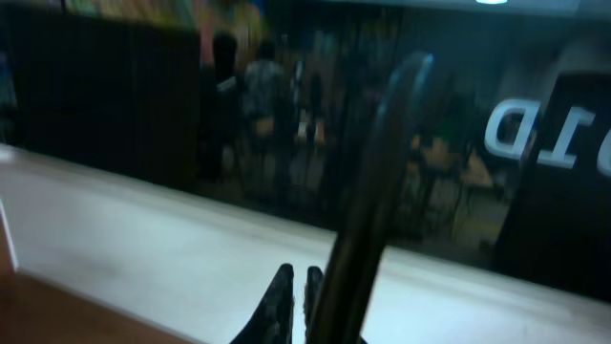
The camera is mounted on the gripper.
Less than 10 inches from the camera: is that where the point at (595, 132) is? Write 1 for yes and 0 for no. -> 0
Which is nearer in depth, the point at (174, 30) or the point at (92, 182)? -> point at (174, 30)
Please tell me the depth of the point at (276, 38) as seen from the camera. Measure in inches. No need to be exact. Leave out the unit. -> 23
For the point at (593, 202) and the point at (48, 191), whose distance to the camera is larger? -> point at (48, 191)
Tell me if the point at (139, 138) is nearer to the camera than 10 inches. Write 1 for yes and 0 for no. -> 0
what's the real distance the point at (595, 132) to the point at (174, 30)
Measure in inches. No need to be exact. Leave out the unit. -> 31
